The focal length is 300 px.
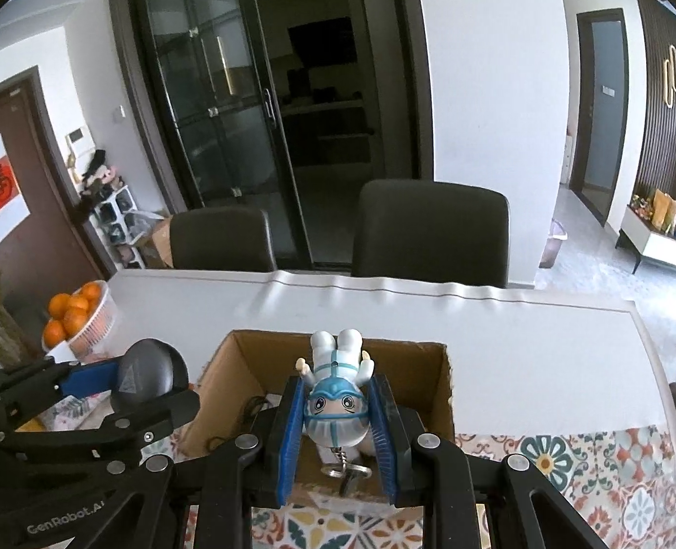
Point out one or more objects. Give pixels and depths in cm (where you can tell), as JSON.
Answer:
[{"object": "grey case", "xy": [147, 372], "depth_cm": 12.6}, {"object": "black cable", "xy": [254, 406]}, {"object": "box", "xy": [254, 357], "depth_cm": 34.1}, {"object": "figurine", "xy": [337, 401], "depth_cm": 10.8}]

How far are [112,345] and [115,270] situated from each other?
179.7 centimetres

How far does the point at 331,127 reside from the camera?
8.303 ft

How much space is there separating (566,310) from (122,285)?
1146 mm

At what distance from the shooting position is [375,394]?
0.104 metres

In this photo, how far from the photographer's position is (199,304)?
62.0 cm

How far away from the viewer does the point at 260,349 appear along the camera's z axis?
32.7 centimetres

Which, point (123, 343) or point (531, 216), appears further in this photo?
point (531, 216)

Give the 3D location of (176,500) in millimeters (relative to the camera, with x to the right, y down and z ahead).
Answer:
(-43, 58, 54)

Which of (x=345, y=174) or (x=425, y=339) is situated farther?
(x=345, y=174)

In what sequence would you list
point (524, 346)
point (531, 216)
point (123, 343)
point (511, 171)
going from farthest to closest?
point (531, 216)
point (511, 171)
point (123, 343)
point (524, 346)

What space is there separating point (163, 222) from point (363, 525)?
1.993 meters

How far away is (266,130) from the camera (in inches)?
56.40

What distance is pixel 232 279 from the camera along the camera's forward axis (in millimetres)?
672

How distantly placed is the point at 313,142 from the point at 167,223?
5.125ft

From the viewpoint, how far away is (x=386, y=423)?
84 mm

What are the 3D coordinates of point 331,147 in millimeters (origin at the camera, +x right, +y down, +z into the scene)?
(-55, -1206, 2671)

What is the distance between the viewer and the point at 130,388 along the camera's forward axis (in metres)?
0.123
